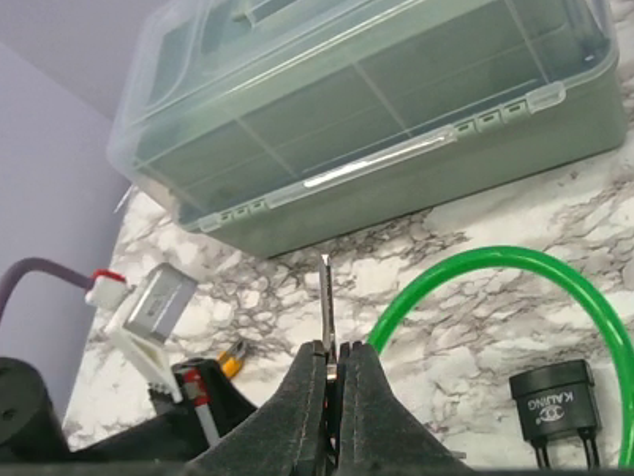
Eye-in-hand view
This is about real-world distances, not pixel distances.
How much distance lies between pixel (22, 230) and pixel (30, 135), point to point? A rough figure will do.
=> About 0.14 m.
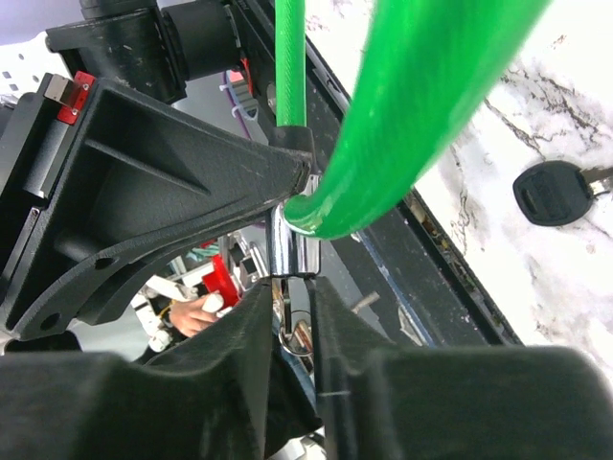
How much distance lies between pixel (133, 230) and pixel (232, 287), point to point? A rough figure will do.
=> About 0.87 m.
